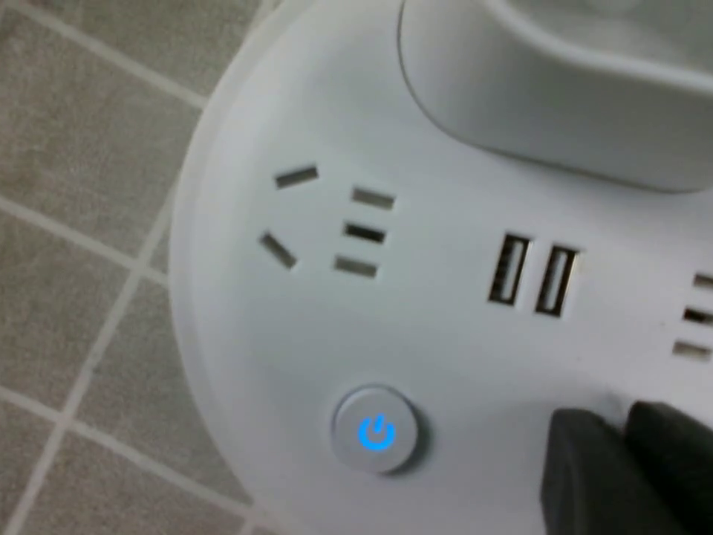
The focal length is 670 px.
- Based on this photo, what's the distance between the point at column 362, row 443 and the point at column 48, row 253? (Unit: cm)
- About 7.7 centimetres, straight-line.
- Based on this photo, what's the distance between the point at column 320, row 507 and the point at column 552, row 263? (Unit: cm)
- About 6.1 centimetres, straight-line.
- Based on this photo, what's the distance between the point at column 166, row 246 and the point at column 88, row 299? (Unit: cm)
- About 2.0 centimetres, straight-line.
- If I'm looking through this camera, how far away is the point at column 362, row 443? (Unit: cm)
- About 11.9 centimetres.
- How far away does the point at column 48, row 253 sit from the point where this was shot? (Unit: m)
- I'd say 0.141 metres.
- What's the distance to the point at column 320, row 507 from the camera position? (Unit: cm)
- Roughly 12.3 centimetres.
